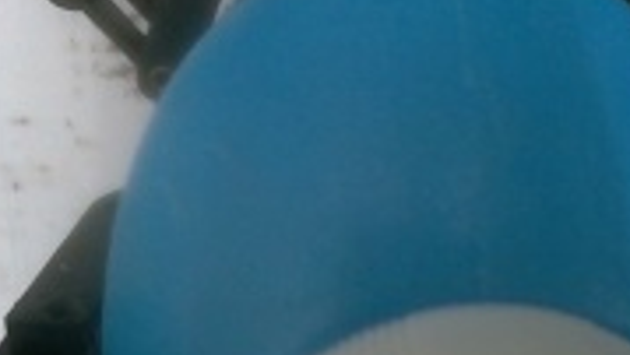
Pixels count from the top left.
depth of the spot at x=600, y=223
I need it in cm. about 7.1 centimeters
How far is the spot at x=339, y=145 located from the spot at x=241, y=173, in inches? about 0.4 inches
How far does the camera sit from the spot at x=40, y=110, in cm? about 34.7 centimeters
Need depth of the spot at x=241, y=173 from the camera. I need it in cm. about 7.3 centimeters
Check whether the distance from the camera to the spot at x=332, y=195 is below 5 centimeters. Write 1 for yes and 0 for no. 0
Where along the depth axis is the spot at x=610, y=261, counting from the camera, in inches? about 2.8 inches
